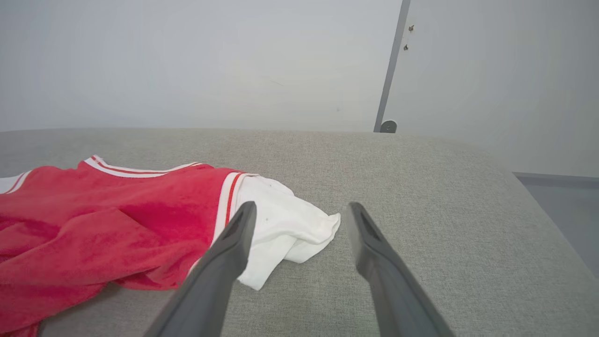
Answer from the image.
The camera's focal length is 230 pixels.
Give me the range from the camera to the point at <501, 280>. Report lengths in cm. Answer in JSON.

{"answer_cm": 20.0}

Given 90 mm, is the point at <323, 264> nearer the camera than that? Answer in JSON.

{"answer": false}

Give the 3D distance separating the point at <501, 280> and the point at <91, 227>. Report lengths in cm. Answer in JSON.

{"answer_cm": 35.2}

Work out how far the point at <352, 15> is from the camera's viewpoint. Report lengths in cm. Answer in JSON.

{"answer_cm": 43.3}

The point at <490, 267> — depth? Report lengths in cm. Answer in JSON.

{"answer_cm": 20.9}

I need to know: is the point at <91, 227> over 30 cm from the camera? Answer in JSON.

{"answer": false}

